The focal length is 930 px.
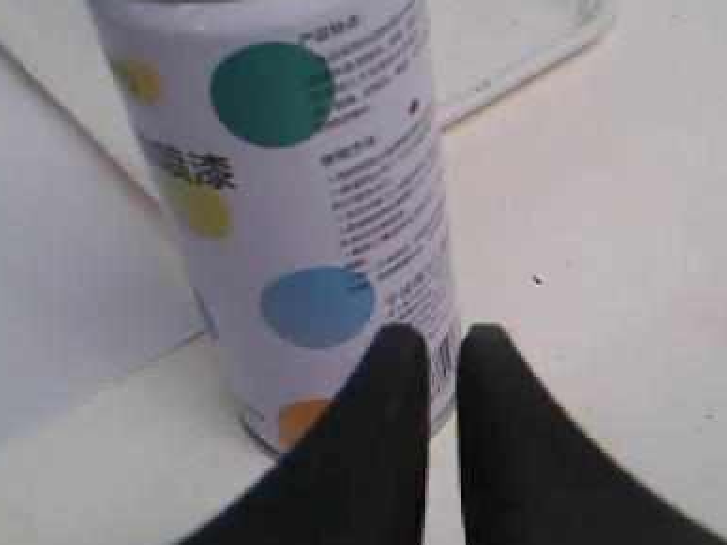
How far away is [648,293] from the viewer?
26.1 cm

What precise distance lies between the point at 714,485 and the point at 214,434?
12.3cm

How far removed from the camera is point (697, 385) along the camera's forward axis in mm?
238

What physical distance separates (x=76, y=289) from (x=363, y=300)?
5.20 inches

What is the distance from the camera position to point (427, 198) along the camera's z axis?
18.7cm

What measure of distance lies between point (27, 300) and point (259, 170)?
0.501 feet

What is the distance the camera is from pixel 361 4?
0.148 m

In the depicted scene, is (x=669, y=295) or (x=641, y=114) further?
(x=641, y=114)

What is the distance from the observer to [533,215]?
28.9 centimetres

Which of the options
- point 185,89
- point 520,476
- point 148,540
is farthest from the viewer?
point 148,540

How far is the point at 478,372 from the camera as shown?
4.02 inches

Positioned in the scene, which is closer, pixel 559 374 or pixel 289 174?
pixel 289 174

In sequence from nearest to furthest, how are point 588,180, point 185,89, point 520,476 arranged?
point 520,476 → point 185,89 → point 588,180

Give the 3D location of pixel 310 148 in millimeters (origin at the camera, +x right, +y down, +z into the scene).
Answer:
(-9, -22, 161)

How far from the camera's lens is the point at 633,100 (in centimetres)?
32.5

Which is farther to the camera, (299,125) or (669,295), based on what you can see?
(669,295)

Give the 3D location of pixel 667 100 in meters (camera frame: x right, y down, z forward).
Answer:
(0.109, -0.061, 0.323)

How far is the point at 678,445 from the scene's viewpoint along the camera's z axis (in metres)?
0.227

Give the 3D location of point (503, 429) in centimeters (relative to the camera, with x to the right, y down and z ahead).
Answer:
(1.3, 1.5, 9.0)

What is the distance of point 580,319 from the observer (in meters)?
0.258

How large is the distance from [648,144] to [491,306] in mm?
91

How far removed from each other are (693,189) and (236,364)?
0.525 ft
